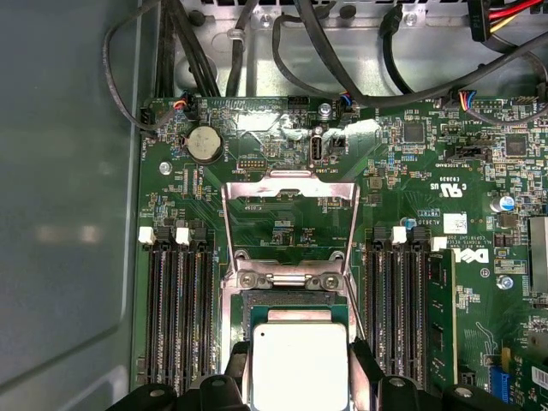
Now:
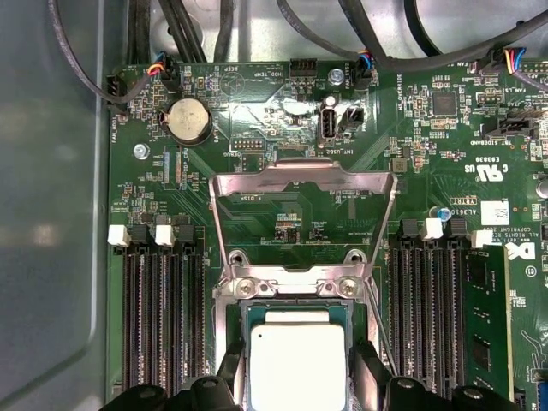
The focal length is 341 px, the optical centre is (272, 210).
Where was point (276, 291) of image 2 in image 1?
[272, 283]
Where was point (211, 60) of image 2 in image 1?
[223, 93]
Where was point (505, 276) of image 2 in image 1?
[452, 274]
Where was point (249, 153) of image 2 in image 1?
[252, 171]
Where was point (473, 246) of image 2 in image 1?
[432, 249]
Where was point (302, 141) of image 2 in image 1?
[296, 162]
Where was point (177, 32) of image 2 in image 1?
[197, 71]
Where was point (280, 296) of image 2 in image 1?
[275, 288]
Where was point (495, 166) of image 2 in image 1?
[455, 185]
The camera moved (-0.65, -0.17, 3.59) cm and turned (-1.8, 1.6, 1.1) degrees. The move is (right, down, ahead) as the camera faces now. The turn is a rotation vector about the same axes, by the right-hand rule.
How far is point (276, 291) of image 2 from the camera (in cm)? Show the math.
Same point in image 1: (272, 283)
Lens distortion: small
Corrected for the turn = (272, 283) rotated by (1.8, -1.6, -1.1) degrees = (264, 272)
Parallax in y = 272 - 291 = -19 px
Pixels from centre = 272 - 210 = 62 px
Depth = (focal length * move down - pixels from centre * move ahead) / parallax = (341 * (-0.17) - 62 * 3.59) / (-19) = (-57.97 - 222.58) / (-19) = -280.55 / (-19) = 14.8 cm
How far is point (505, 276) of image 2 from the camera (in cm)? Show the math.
Same point in image 1: (452, 274)
Lens distortion: small
Corrected for the turn = (452, 274) rotated by (1.8, -1.6, -1.1) degrees = (440, 259)
Parallax in x = 440 - 505 = -65 px
Pixels from centre = 440 - 272 = 168 px
Depth = (focal length * move right - pixels from centre * move ahead) / parallax = (341 * (-0.65) - 168 * 3.59) / (-65) = (-221.65 - 603.12) / (-65) = -824.77 / (-65) = 12.7 cm
